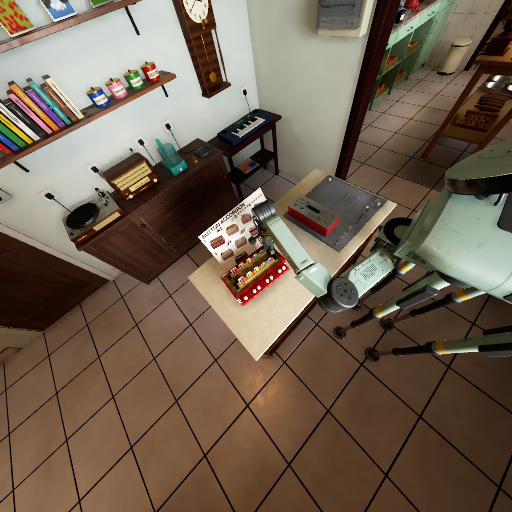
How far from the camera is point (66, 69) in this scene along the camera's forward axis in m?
1.135

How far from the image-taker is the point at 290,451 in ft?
4.029

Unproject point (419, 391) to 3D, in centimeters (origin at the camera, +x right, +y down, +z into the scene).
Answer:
(113.0, 93.6, 127.1)

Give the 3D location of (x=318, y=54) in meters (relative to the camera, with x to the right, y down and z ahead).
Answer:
(0.482, -1.555, 1.420)

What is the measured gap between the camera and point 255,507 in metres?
1.133

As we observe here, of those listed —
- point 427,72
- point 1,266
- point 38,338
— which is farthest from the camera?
point 427,72

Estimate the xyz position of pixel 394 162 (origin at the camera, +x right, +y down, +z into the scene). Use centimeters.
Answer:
(177.9, -120.1, 236.4)

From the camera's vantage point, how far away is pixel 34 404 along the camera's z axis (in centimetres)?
162.7

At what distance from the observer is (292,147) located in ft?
7.278

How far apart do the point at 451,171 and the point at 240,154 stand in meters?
2.361

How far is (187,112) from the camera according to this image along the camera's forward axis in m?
1.708

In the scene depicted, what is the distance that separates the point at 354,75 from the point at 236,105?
1.166 metres

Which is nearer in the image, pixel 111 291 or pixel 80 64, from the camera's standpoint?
pixel 80 64

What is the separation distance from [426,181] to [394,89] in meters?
2.351

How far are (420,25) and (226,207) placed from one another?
12.189 ft

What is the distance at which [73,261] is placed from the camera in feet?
5.781

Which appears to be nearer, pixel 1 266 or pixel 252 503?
pixel 252 503

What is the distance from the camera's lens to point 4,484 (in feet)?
4.541

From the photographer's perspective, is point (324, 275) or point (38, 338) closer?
point (324, 275)

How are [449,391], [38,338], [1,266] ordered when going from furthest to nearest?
1. [38,338]
2. [1,266]
3. [449,391]

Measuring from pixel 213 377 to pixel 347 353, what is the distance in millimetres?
1094

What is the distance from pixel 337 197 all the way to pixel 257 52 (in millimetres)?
1734

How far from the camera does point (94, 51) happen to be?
3.827 ft
